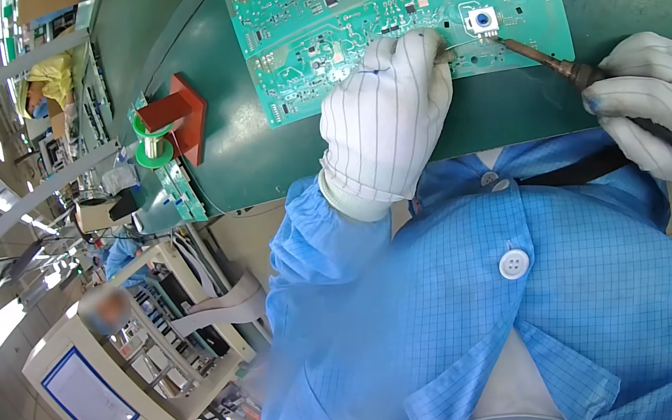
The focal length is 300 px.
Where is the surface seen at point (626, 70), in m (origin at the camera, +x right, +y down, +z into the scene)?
(0.161, -0.080, 0.097)

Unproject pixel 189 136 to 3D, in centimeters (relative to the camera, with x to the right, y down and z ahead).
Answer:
(-25.1, -11.8, 45.9)

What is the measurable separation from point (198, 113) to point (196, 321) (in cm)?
94.4

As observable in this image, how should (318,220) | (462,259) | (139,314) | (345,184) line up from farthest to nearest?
1. (139,314)
2. (318,220)
3. (345,184)
4. (462,259)

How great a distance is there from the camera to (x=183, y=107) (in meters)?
0.400

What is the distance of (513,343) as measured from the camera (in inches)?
6.07

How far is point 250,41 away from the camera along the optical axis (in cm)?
26.8

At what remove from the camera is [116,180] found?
76.5cm

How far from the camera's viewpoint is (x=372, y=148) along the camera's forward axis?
0.189 m

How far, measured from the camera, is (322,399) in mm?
192

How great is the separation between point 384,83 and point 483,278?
0.138 m

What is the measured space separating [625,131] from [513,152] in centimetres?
15.4

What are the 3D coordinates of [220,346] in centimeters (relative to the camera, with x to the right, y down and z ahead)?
(-53.7, 60.0, 118.6)

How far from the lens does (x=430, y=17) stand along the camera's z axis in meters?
0.185

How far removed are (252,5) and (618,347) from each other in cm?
41.0

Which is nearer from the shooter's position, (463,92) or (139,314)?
(463,92)

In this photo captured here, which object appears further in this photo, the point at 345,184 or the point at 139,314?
the point at 139,314

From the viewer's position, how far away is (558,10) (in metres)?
0.132

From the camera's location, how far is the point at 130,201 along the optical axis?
3.210ft

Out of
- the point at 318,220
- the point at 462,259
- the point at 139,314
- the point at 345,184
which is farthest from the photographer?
the point at 139,314

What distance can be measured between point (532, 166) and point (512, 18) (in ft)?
0.494

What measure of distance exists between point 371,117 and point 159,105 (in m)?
0.387

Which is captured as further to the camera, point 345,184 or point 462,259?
point 345,184
